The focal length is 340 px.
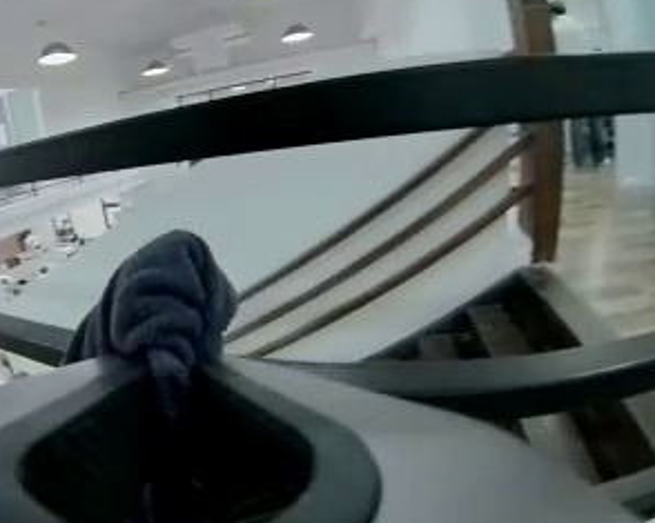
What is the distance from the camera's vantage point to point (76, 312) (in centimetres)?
209.8

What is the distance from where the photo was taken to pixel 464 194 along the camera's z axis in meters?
1.62

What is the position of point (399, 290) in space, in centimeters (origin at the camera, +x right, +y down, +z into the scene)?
(35.5, 14.3, 179.6)

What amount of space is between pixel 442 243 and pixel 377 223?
32.0 cm

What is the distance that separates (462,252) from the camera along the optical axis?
1713mm

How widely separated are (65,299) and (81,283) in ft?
0.91

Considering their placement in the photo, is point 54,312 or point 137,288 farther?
point 54,312

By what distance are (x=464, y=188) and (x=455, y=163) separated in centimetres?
11.8

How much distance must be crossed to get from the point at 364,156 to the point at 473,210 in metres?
0.56

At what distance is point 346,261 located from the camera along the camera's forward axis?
176.5cm

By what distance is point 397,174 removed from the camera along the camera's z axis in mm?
1600

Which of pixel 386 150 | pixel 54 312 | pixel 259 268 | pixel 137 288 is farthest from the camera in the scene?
pixel 54 312

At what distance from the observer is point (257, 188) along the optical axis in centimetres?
165.3

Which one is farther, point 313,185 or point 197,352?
point 313,185

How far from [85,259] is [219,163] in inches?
48.65

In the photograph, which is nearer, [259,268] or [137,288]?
[137,288]

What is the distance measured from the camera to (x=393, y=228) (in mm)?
1689

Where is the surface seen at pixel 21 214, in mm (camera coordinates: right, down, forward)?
(-4578, -540, 3695)

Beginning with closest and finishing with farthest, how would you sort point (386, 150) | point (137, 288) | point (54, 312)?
point (137, 288), point (386, 150), point (54, 312)

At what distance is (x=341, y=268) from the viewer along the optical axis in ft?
5.84

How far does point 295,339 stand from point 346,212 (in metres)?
0.77

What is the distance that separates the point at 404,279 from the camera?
177.7 cm

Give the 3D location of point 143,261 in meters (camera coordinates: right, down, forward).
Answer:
(-0.057, 0.002, 0.098)
